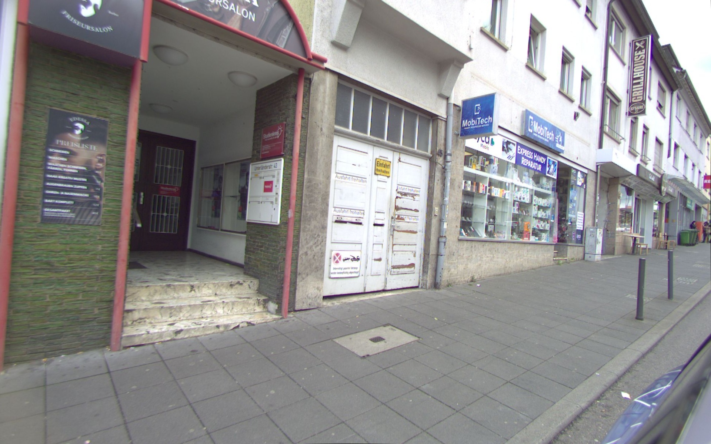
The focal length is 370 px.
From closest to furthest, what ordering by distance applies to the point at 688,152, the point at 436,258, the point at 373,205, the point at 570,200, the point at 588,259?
the point at 373,205
the point at 436,258
the point at 588,259
the point at 570,200
the point at 688,152

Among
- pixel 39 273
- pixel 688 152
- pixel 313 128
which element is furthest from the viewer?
pixel 688 152

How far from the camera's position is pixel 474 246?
7482 mm

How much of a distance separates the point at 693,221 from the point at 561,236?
23.4 meters

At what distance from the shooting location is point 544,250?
9.80m

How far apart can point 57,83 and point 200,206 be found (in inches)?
187

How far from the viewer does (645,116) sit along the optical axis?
16.3 meters

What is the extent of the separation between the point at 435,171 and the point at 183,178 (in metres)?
5.28

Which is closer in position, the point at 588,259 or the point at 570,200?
the point at 588,259

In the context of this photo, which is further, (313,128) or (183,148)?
(183,148)

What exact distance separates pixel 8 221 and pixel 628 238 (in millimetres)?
18770

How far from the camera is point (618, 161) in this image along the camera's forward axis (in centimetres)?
1250

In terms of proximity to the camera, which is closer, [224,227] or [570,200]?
[224,227]

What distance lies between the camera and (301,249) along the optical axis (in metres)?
4.80

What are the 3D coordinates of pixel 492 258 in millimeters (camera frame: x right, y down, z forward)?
(3092, 856, 8017)

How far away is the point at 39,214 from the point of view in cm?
312

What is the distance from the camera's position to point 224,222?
6.71 meters

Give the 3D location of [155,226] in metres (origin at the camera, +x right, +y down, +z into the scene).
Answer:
(-4.05, 0.18, 7.62)

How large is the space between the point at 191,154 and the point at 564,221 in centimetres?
1133

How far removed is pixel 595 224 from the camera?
1249cm

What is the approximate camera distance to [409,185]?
640 centimetres

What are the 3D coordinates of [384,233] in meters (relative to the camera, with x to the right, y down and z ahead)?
(0.55, 0.25, 6.03)

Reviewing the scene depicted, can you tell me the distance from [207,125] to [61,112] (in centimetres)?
473
